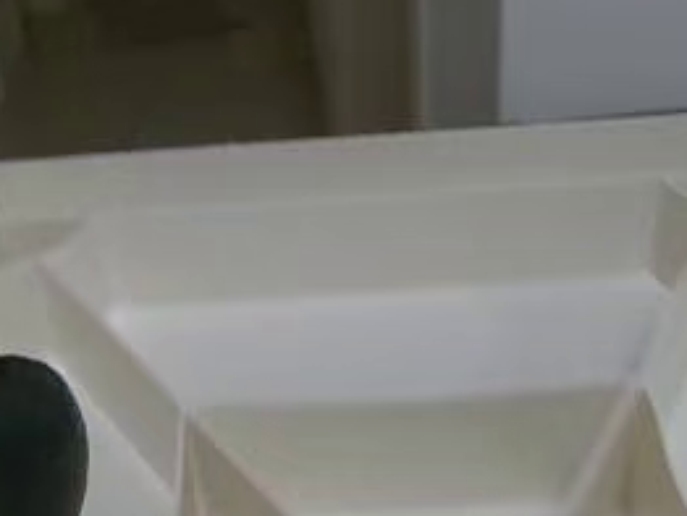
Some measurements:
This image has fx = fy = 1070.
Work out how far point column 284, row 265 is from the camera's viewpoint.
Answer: about 27.4 centimeters
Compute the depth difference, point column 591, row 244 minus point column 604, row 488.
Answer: about 8.1 centimeters
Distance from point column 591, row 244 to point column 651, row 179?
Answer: about 2.2 centimeters
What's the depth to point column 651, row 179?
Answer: about 27.1 centimeters
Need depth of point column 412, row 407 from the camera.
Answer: about 19.4 centimeters
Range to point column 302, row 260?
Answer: about 27.3 centimeters
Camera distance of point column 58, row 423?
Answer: about 9.4 centimeters
